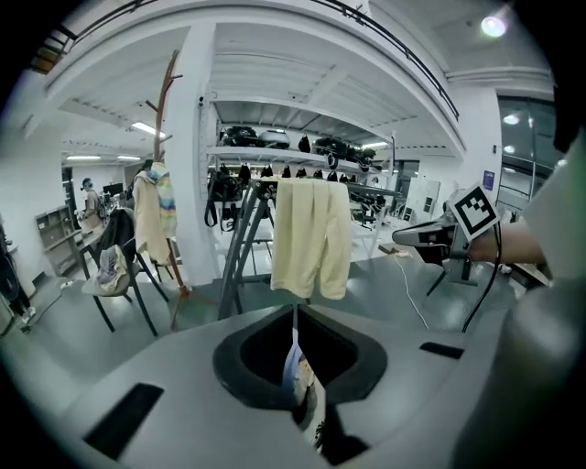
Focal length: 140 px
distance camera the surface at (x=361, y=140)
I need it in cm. Around 152.8 centimeters.
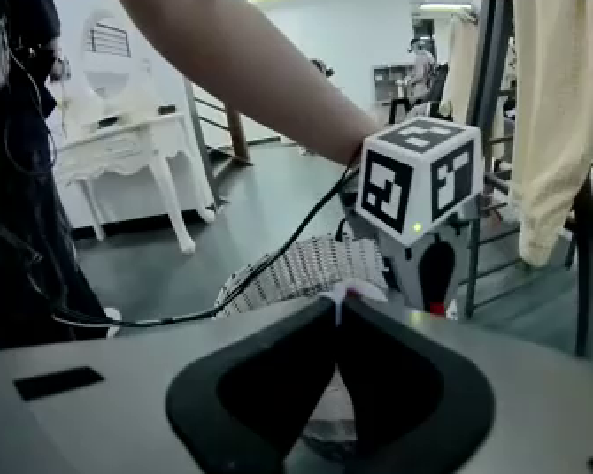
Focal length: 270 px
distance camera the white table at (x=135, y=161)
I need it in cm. Around 134.4 centimeters.
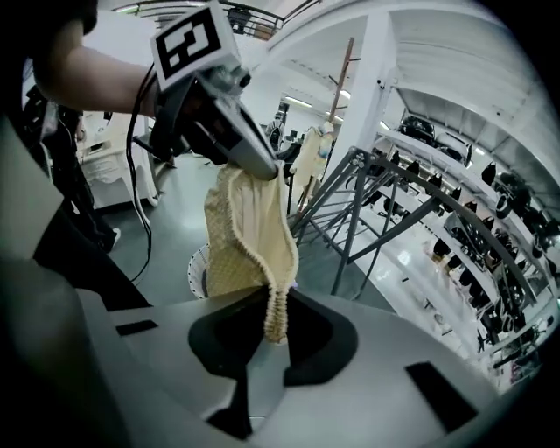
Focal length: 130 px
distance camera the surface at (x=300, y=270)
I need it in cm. Around 103.1 centimeters.
